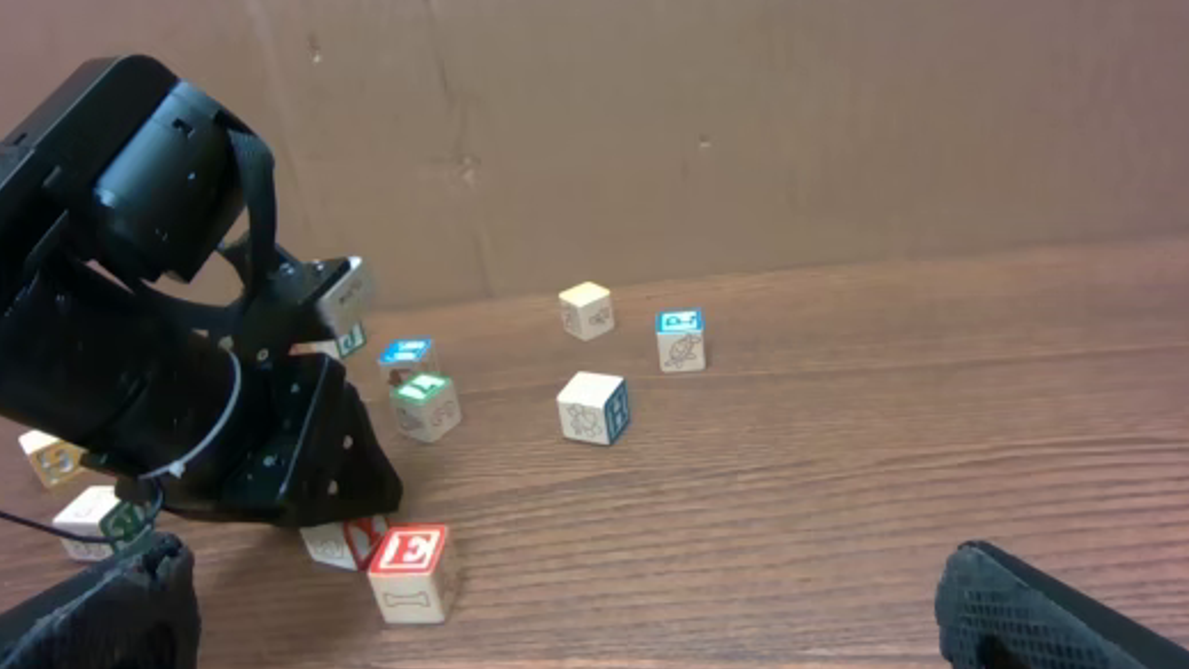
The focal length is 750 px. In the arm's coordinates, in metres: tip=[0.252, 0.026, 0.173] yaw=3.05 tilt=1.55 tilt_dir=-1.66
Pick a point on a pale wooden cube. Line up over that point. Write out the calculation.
Pale wooden cube: at (415, 567)
Where the gripper would land: below the picture
Gap right in the picture: about -0.099 m
Gap up in the picture: about 0.172 m
Picture right, in the arm's axes = (cos(yaw), sin(yaw)) = (cos(3.05), sin(3.05)) = (-0.996, 0.091)
Picture up, in the arm's axes = (-sin(yaw), cos(yaw)) = (-0.091, -0.996)
Move = gap right * picture right + gap up * picture up = -0.099 * (-0.996, 0.091) + 0.172 * (-0.091, -0.996) = (0.083, -0.180) m
New position = tip + move = (0.252, 0.026) + (0.083, -0.180) = (0.335, -0.154) m
Length of the move = sqrt(0.083^2 + (-0.180)^2) = 0.198 m
Lined up before moving (within 0.02 m)? 0.198 >= 0.02, so no
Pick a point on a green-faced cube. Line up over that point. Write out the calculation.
Green-faced cube: at (424, 397)
Where the gripper would land: below the picture
Gap right in the picture: about -0.124 m
Gap up in the picture: about 0.314 m
Picture right, in the arm's axes = (cos(yaw), sin(yaw)) = (cos(3.05), sin(3.05)) = (-0.996, 0.091)
Picture up, in the arm's axes = (-sin(yaw), cos(yaw)) = (-0.091, -0.996)
Move = gap right * picture right + gap up * picture up = -0.124 * (-0.996, 0.091) + 0.314 * (-0.091, -0.996) = (0.095, -0.324) m
New position = tip + move = (0.252, 0.026) + (0.095, -0.324) = (0.347, -0.298) m
Length of the move = sqrt(0.095^2 + (-0.324)^2) = 0.338 m
Lined up before moving (within 0.02 m)? 0.338 >= 0.02, so no
